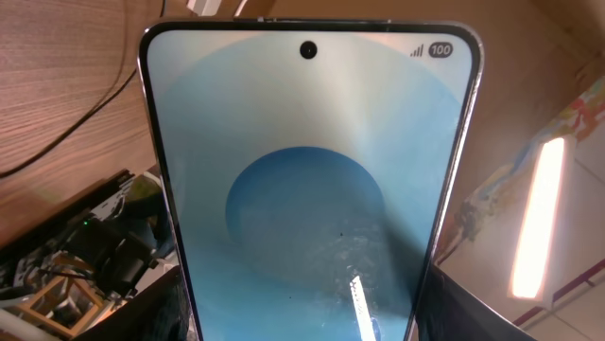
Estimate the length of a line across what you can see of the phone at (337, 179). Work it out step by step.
True size ≈ 7.4 cm
Endpoints: (162, 179), (452, 179)
Size in pixels = 452 - 162 = 290 px
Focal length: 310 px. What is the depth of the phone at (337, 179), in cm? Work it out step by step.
Depth = focal length × true size / size in pixels = 310 × 7.4 / 290 = 7.9 cm
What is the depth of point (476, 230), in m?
2.368
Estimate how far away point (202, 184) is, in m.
0.079
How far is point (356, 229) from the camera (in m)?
0.085
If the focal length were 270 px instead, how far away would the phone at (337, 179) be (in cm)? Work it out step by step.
Depth = focal length × true size / size in pixels = 270 × 7.4 / 290 = 6.9 cm
